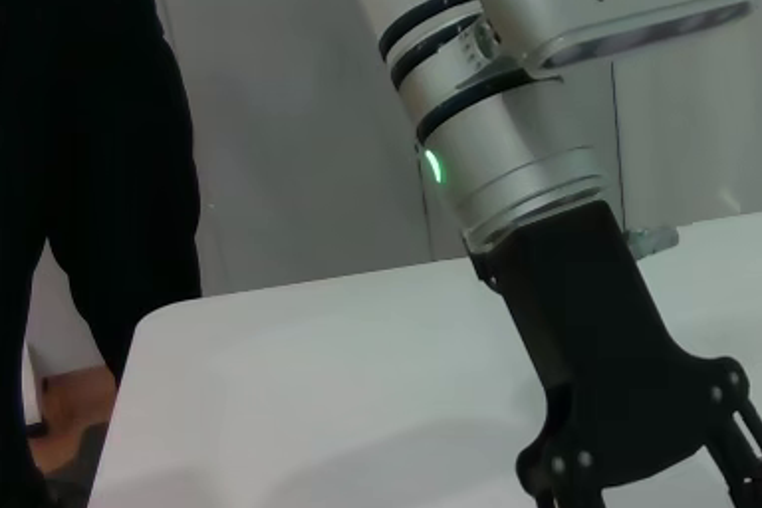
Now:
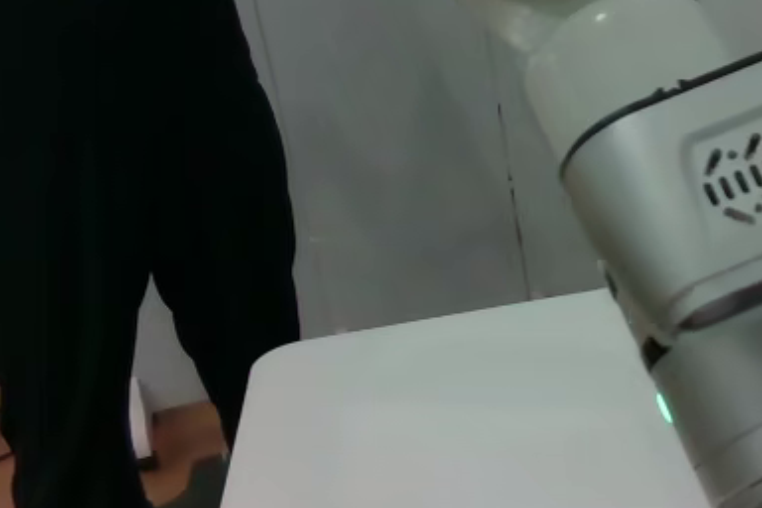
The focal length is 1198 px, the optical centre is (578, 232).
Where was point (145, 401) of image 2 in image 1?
[35, 366]
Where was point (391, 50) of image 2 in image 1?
[299, 14]
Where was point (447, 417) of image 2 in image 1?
[340, 369]
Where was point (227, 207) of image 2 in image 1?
[124, 166]
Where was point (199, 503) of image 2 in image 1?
[91, 469]
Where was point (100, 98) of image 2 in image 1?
out of view
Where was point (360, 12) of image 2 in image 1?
out of view
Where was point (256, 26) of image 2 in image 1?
out of view
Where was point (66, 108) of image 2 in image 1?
out of view
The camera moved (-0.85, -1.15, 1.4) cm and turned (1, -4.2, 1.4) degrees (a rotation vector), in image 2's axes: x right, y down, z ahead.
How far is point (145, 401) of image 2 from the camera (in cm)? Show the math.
Same point in image 1: (35, 366)
Lens distortion: small
Without the rotation = (35, 366) rotated by (-1, 4.2, -1.4) degrees = (140, 395)
Disparity in y = 395 - 401 = -6 px, too small to triangulate
Depth by eye ≈ 214.4 cm
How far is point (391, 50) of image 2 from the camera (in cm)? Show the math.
Same point in image 1: (299, 14)
Lens distortion: small
Without the rotation = (299, 14) rotated by (-1, 4.2, -1.4) degrees = (386, 44)
Disparity in y = 44 - 50 = -6 px, too small to triangulate
Depth by eye ≈ 181.4 cm
